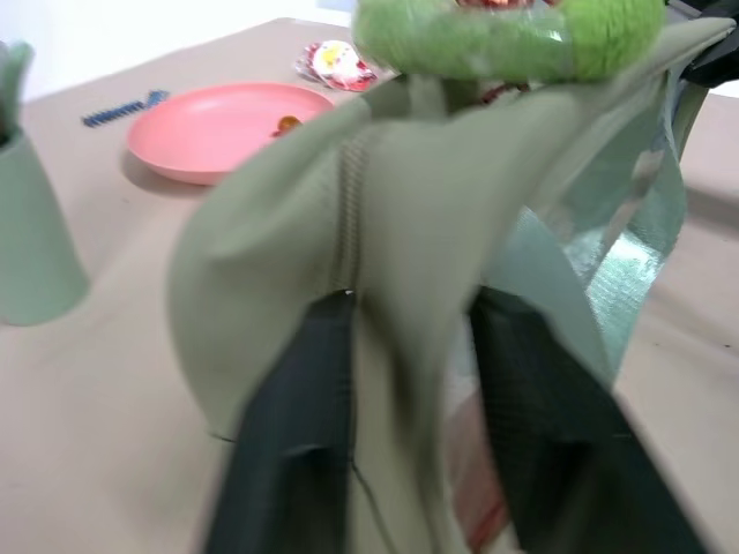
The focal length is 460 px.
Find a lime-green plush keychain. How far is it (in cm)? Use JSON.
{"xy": [575, 39], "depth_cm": 10.8}
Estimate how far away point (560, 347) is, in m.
0.073
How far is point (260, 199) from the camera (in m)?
0.108
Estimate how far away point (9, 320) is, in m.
0.265
